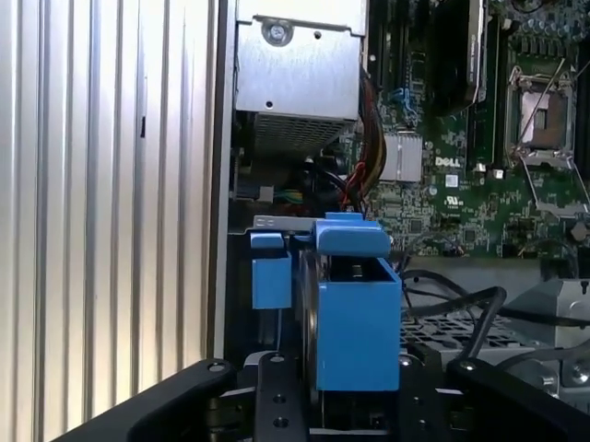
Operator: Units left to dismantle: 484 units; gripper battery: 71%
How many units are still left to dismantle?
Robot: There are 484 units left to dismantle.
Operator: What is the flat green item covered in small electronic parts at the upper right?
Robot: A computer motherboard
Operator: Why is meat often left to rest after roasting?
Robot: Resting lets the juices settle back through the meat so that fewer run out when it is cut.
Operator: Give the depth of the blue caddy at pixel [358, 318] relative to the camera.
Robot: The camera is 97 mm from the blue caddy at pixel [358, 318].
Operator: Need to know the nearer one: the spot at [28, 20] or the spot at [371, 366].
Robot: The spot at [371, 366] is nearer.
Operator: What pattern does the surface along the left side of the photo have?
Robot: It has long parallel ridges running from top to bottom.
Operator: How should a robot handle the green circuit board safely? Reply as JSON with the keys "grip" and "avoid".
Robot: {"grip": "hold it gently by its edges", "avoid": "touching the exposed socket or building up static"}
